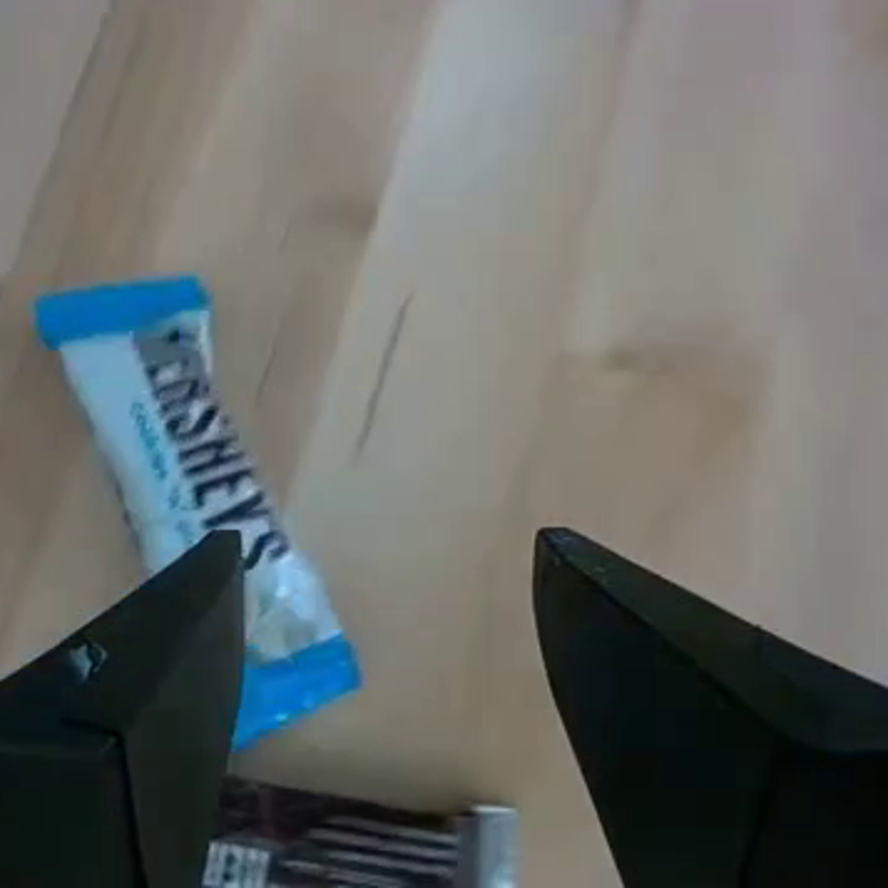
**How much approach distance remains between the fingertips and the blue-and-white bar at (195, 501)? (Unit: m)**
0.040 m in the pointing direction.

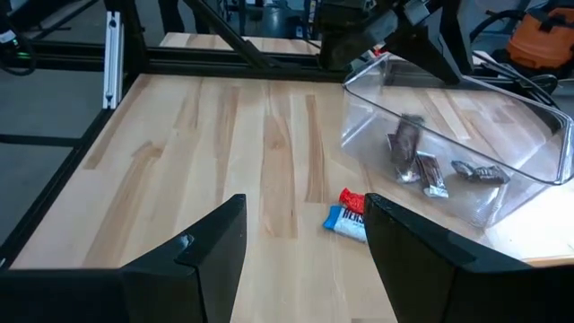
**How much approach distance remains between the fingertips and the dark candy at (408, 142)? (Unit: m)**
0.242 m in the pointing direction.

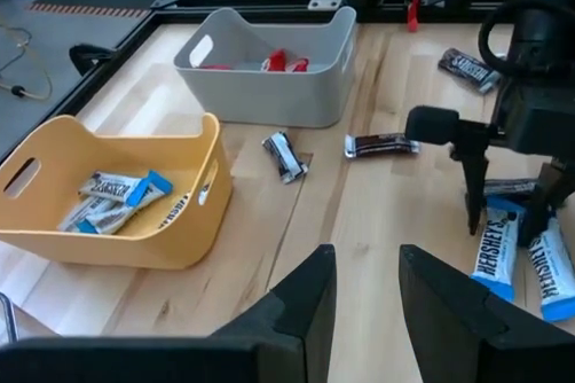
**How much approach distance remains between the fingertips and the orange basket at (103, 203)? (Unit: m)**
0.261 m in the pointing direction.

